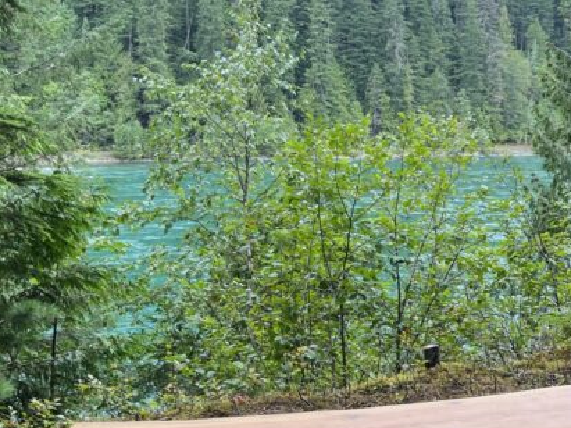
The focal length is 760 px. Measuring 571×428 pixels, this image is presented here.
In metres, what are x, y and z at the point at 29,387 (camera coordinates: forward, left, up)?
(6.04, 1.82, -1.24)

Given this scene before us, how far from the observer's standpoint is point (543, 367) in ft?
14.9

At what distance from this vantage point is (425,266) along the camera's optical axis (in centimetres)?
501

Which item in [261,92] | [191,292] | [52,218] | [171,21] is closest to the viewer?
[52,218]

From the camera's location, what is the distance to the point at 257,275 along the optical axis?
513 centimetres

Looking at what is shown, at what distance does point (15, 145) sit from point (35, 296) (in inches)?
46.6

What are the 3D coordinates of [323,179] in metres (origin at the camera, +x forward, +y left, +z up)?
(4.77, -0.24, 0.21)

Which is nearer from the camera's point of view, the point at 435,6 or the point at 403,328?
the point at 403,328

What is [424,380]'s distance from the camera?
4318mm

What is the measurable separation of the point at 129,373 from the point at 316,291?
256 centimetres

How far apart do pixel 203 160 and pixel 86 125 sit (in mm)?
10979

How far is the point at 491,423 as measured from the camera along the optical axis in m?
2.21

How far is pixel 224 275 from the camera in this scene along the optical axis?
19.1ft

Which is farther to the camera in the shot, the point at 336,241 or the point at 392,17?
the point at 392,17

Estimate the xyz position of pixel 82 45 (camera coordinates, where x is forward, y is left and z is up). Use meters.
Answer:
(17.84, 4.48, 3.83)

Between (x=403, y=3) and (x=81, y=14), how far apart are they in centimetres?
2859

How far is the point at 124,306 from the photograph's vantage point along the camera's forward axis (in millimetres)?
6971

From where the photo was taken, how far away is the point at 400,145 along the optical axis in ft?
16.1

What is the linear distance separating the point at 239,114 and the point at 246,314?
8.67 feet

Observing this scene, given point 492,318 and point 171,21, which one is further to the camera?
point 171,21

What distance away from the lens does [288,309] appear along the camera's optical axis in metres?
4.97

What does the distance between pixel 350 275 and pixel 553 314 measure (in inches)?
50.2

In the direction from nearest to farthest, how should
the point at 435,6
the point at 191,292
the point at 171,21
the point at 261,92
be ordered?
the point at 191,292
the point at 261,92
the point at 171,21
the point at 435,6
